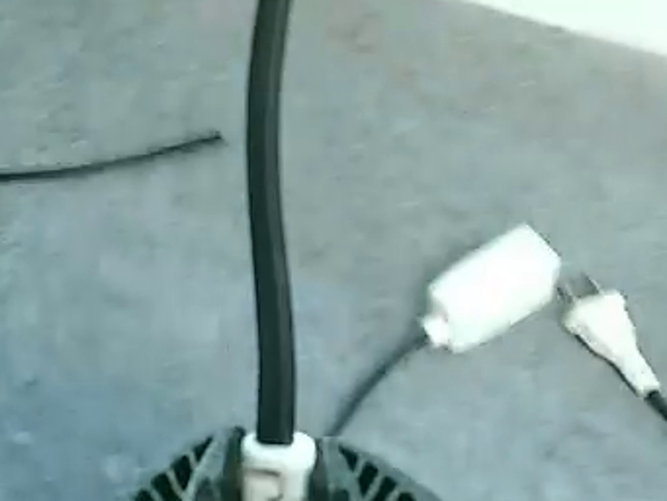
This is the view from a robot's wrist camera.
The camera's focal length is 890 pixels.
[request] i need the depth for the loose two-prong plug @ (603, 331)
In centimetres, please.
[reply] Approx. 35.1 centimetres.
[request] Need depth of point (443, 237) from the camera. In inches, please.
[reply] Approx. 15.5 inches.
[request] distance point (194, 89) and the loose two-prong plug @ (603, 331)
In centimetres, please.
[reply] Approx. 23.8 centimetres.
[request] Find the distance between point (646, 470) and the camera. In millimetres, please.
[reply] Approx. 318 millimetres.
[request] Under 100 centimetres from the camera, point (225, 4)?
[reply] Yes.
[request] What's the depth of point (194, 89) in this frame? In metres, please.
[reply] Approx. 0.460 metres.
